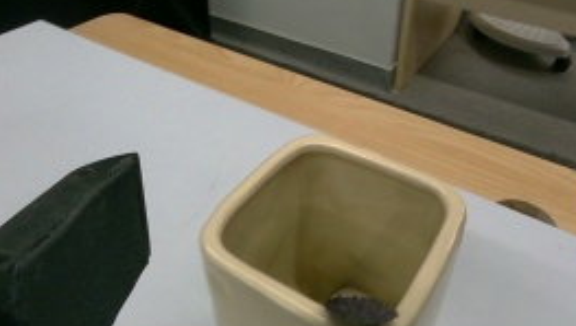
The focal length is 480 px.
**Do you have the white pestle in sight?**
nope

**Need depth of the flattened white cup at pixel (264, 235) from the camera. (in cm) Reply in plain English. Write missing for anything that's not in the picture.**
missing

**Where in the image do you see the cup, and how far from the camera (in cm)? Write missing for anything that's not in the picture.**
(333, 283), 25.7 cm

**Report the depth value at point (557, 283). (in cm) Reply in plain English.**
Roughly 27.1 cm from the viewpoint.

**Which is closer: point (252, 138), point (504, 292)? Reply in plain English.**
Pretty sure it's point (504, 292).

